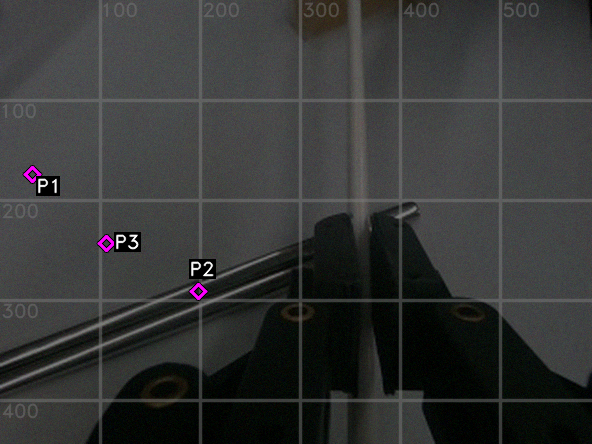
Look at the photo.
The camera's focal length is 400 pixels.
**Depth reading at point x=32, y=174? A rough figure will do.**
6 inches

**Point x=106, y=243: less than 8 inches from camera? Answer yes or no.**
yes

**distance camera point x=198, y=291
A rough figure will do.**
5 inches

